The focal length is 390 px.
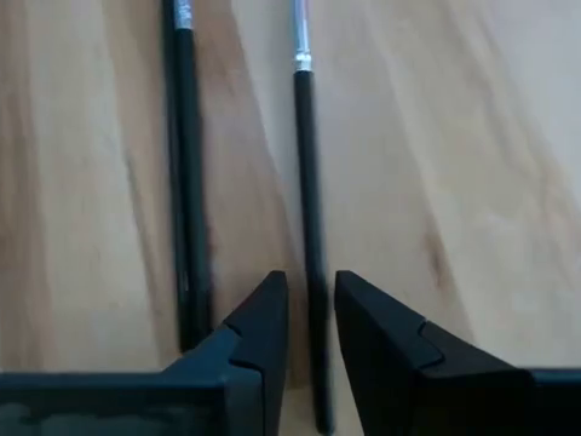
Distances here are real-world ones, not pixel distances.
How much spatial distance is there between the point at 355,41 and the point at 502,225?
7.3 cm

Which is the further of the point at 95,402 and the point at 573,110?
the point at 573,110

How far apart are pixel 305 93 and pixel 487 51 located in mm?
63

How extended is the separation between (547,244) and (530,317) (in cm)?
2.2

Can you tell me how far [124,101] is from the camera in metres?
0.118

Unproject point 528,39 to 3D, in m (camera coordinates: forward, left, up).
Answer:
(0.130, -0.078, 0.059)

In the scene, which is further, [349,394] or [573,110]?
[573,110]

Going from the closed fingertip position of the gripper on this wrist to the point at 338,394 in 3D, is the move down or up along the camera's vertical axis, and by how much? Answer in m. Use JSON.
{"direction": "down", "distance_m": 0.028}

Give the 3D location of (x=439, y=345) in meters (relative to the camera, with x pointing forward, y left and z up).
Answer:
(0.065, -0.024, -0.021)

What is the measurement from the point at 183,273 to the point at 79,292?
0.029m

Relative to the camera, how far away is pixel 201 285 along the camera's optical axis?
0.104 m

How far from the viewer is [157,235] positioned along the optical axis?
0.110m

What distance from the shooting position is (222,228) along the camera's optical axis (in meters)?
0.111

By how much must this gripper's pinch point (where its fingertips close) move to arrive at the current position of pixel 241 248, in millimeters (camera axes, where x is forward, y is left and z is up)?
(1, 21, 10)

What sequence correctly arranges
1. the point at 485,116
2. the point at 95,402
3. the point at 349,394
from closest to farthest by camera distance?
1. the point at 95,402
2. the point at 349,394
3. the point at 485,116

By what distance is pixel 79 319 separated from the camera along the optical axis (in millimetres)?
104

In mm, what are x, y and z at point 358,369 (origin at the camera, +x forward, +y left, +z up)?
(84, -15, -32)

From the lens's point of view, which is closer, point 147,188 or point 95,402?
point 95,402

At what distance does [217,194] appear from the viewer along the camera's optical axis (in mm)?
113

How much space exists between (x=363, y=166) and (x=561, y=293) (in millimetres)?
66

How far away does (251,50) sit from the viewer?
12.3 cm

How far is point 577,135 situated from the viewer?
4.86 inches

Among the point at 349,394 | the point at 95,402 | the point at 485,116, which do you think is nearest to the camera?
the point at 95,402

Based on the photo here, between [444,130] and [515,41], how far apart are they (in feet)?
0.134

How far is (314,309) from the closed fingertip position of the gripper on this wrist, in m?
0.007

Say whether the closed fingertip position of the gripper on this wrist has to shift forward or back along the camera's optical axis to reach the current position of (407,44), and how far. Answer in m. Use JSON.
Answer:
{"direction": "forward", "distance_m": 0.019}

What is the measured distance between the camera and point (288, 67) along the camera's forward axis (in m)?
0.122
